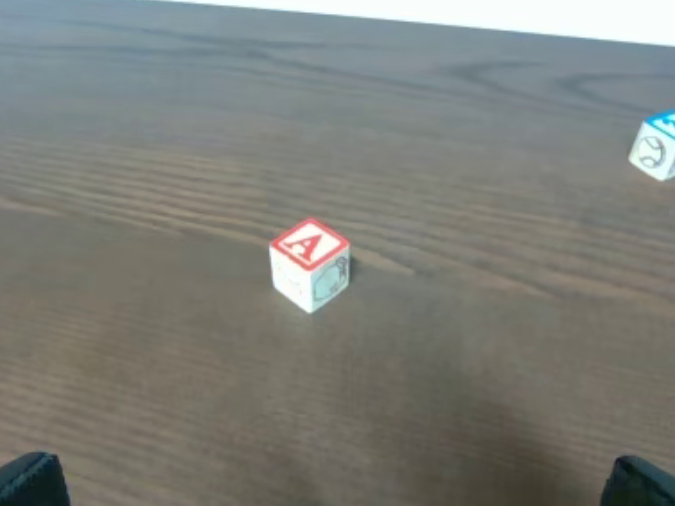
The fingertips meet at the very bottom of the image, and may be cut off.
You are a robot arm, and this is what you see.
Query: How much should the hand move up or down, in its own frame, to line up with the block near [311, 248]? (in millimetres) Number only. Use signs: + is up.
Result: -41
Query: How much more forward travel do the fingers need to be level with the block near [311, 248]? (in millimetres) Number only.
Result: 195
